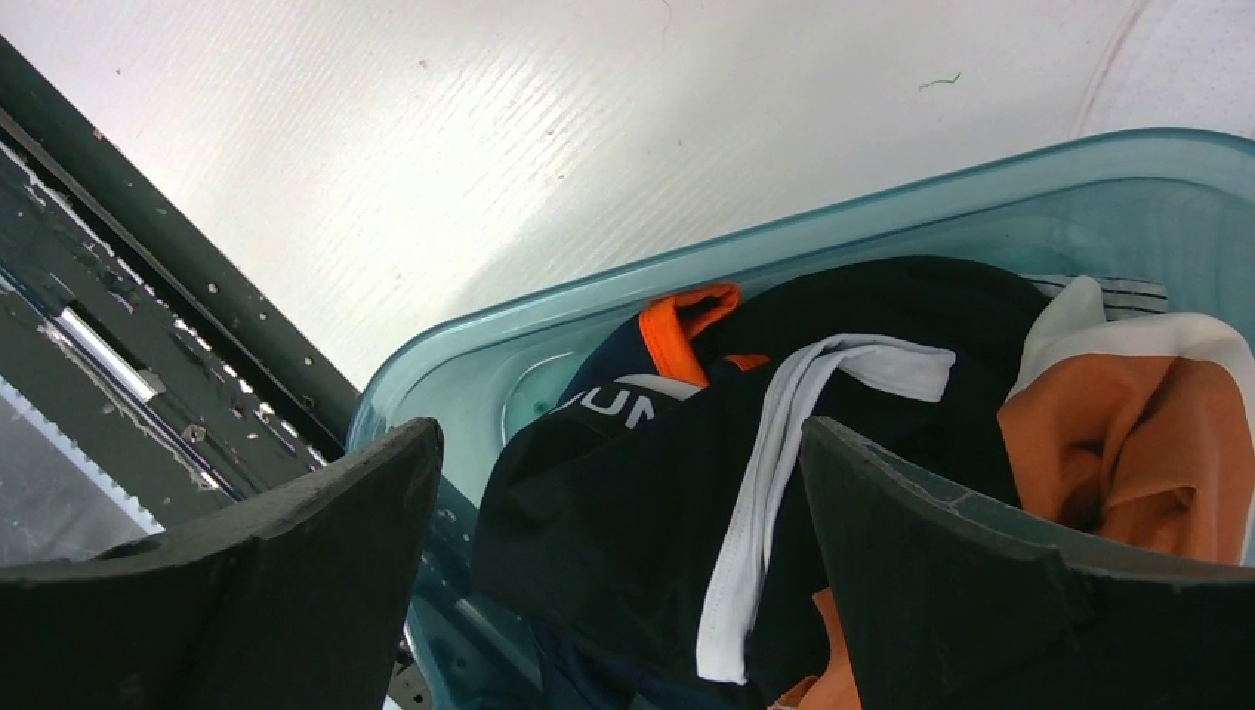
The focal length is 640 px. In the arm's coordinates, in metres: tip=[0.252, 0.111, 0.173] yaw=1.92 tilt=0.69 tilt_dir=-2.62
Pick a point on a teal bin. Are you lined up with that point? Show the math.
Teal bin: pixel (1078, 185)
Going straight down, the gripper lands at: (661, 340)
Gap right in the image ≈ 0.132 m
Gap up in the image ≈ 0.059 m
Image right, in the arm's axes = (cos(yaw), sin(yaw)) = (cos(1.92), sin(1.92)) = (-0.342, 0.940)
Image up, in the arm's axes = (-sin(yaw), cos(yaw)) = (-0.940, -0.342)
Move = gap right · image right + gap up · image up = 0.132 · (-0.342, 0.940) + 0.059 · (-0.940, -0.342) = (-0.101, 0.104) m
Goal = tip + move = (0.252, 0.111) + (-0.101, 0.104) = (0.151, 0.215) m
Length of the move = √((-0.101)² + 0.104²) = 0.145 m
Lined up (within 0.02 m)? 0.145 ≥ 0.02, so no
